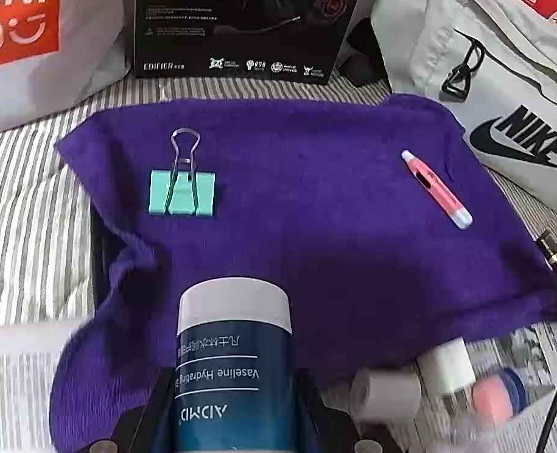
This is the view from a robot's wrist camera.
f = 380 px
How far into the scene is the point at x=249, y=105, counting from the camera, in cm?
27.9
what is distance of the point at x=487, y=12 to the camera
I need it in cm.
28.3
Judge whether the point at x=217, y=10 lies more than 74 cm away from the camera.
no
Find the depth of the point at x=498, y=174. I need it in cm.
39.5
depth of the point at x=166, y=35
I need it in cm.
30.8
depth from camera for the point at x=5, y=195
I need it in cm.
22.1
